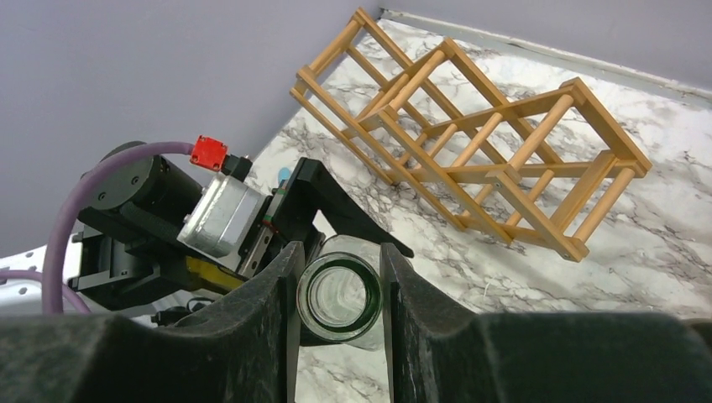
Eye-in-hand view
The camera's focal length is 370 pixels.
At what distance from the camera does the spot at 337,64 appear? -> 87 centimetres
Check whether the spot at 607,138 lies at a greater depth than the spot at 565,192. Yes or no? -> no
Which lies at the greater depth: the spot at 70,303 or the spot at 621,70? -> the spot at 621,70
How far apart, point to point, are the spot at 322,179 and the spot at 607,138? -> 30 centimetres
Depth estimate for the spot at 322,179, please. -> 28 centimetres
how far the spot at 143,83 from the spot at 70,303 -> 44 centimetres
